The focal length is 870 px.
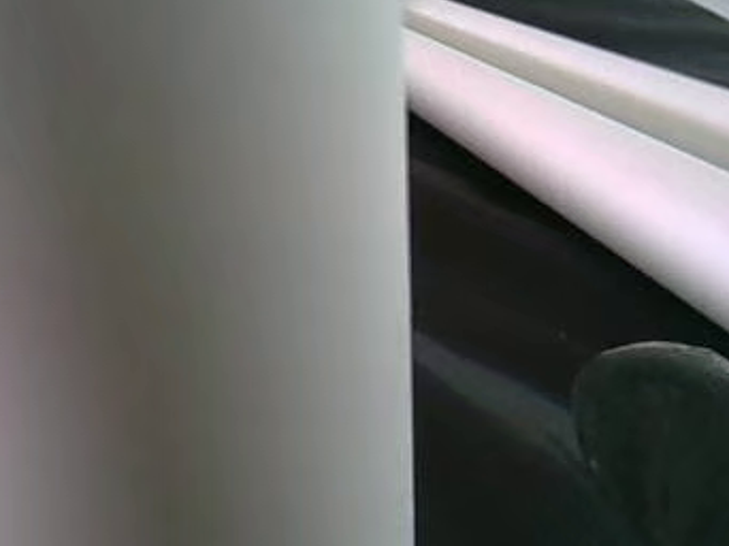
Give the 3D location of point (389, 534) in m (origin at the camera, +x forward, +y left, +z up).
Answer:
(0.066, -0.002, -0.020)

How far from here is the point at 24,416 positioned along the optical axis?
0.167ft

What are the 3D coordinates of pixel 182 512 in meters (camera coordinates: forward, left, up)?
(0.054, 0.012, -0.016)

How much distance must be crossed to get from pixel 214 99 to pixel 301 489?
0.087 feet

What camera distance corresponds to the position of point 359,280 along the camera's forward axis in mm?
57

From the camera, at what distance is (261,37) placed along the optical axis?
0.155 feet

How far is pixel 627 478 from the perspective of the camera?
8.8 cm

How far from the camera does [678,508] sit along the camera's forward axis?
8.0 centimetres

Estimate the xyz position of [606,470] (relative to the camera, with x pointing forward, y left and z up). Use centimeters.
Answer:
(9.3, -2.5, -2.1)

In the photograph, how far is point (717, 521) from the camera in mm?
74

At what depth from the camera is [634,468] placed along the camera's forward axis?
0.088 metres

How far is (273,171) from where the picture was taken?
2.00 inches

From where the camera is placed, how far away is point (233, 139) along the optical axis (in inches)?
1.91
